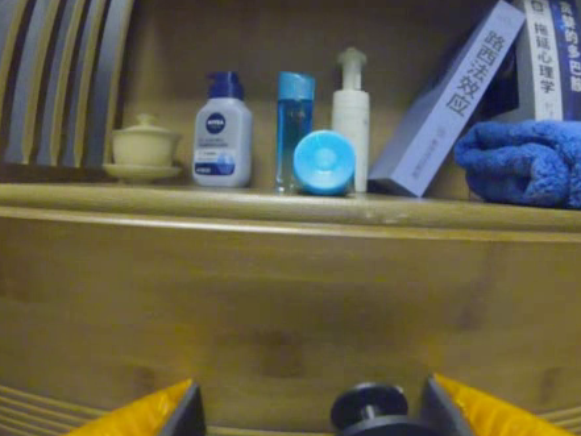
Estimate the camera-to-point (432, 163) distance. ~365 mm.
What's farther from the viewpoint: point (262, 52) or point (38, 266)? Point (262, 52).
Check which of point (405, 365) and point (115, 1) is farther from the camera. Point (115, 1).
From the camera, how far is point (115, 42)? ~489 mm.
